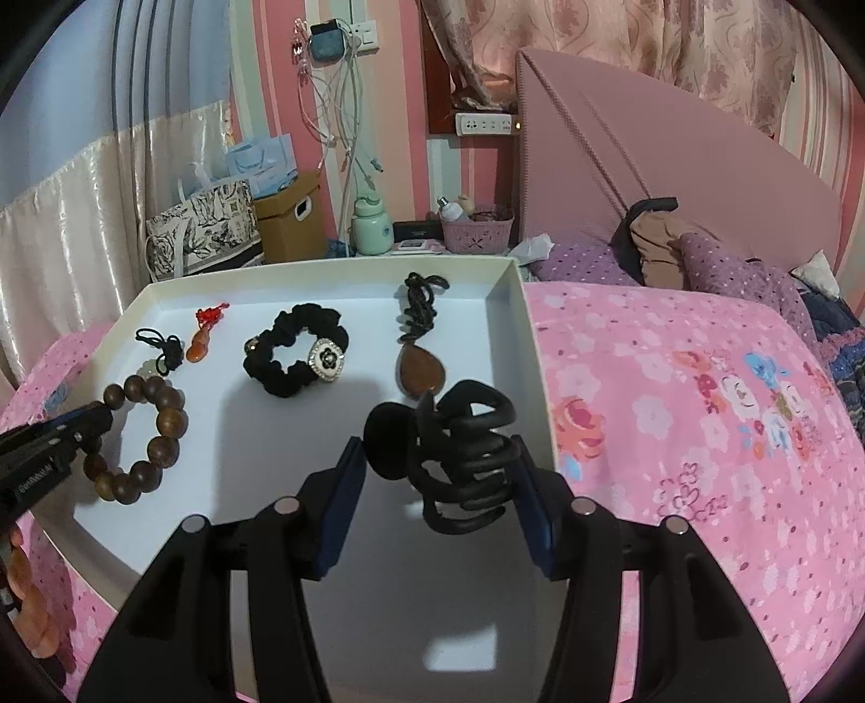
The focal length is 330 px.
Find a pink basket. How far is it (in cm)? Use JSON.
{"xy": [464, 238], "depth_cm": 84.5}
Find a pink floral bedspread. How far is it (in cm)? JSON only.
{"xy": [692, 406], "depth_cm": 14.6}
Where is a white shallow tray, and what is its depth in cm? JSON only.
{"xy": [419, 614], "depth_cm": 10.1}
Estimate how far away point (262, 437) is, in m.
0.16
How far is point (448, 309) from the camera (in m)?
0.22
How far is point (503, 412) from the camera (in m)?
0.10
